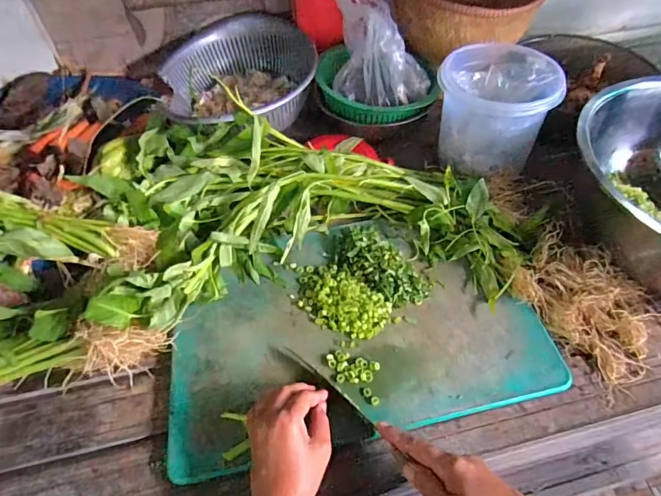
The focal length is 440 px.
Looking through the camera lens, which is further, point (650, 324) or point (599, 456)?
point (599, 456)

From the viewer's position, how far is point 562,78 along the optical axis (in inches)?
24.00

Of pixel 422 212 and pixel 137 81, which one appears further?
pixel 137 81

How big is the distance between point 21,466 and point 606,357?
0.65m

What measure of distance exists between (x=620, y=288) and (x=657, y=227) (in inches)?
4.59

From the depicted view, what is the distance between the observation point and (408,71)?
0.70 meters

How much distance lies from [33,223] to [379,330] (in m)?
0.47

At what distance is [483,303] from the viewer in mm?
563

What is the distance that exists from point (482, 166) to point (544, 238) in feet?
0.50

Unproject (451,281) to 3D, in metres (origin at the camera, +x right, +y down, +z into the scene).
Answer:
(0.163, 0.044, 0.590)

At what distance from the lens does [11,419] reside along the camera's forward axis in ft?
1.68

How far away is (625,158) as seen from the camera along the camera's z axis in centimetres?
66.9

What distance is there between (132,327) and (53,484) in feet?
0.55

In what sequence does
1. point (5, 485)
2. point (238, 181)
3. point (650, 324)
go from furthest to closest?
point (238, 181)
point (650, 324)
point (5, 485)

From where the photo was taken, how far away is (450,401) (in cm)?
49.4

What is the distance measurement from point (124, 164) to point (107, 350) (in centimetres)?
32.7

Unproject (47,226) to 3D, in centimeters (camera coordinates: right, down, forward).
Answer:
(-36.0, -2.8, 58.2)

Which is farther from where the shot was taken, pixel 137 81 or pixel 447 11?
pixel 137 81

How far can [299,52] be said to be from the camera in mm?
875

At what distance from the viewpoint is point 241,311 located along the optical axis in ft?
1.90

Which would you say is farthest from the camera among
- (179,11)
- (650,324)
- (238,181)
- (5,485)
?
(179,11)

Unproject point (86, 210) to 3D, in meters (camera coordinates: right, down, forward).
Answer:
(-0.346, -0.055, 0.647)

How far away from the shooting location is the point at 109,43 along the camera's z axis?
886 mm
